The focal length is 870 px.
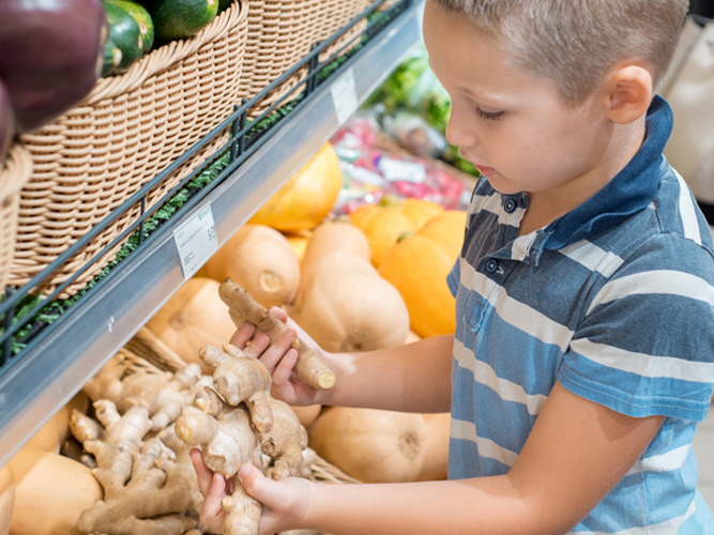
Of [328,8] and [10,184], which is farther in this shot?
[328,8]

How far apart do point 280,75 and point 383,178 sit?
41.4 inches

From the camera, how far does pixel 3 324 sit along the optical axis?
2.16ft

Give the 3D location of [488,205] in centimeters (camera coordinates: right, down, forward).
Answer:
(16, -7, 103)

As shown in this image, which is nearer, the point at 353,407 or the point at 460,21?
the point at 460,21

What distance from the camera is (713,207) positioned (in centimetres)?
228

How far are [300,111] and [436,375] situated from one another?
15.2 inches

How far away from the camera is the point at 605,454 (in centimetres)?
81

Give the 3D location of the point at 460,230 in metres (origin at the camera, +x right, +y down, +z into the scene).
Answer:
(0.19, -0.07, 1.58)

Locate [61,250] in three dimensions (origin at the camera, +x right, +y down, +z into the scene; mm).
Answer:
(-245, -14, 730)

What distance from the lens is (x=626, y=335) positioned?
30.4 inches

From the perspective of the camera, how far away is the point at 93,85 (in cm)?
61

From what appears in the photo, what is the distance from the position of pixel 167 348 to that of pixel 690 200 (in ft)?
2.52

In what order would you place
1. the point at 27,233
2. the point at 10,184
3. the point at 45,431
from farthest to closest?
1. the point at 45,431
2. the point at 27,233
3. the point at 10,184

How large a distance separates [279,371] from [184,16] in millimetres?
384

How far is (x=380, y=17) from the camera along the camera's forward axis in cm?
145

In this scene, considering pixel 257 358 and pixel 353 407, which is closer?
pixel 257 358

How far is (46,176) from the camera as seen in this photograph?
26.9 inches

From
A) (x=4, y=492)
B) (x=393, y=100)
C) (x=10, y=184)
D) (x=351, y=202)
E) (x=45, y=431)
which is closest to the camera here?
(x=10, y=184)

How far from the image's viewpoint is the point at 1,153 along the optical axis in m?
0.54

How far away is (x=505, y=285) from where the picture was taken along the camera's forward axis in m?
0.90

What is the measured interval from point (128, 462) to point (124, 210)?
390 mm

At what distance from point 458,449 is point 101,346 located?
0.49 metres
